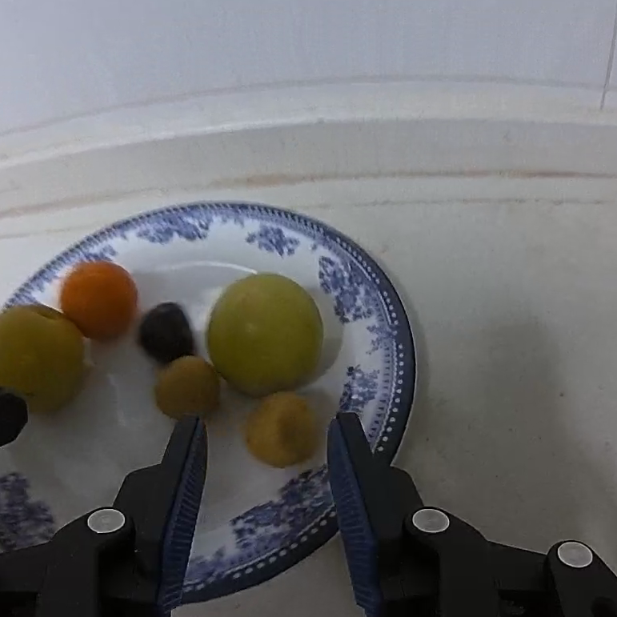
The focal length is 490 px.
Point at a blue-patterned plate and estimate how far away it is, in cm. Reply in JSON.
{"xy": [261, 519], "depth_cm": 16.1}
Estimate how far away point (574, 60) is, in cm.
24.1
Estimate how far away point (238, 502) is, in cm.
17.0
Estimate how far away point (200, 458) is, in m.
0.11
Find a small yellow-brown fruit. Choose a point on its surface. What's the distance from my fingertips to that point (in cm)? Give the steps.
Where the fingertips would meet: pixel (272, 430), depth ≈ 12.9 cm
Small yellow-brown fruit: pixel (186, 389), depth ≈ 18.9 cm
Forward = object depth − fingertip depth = 18.9 − 12.9 = 6.0 cm
Right of the fingertips ≈ -3.3 cm
Down from the fingertips ≈ 0.1 cm
Straight-line distance = √(forward² + right² + down²) = √(6.0² + (-3.3)² + 0.1²) = 6.8 cm
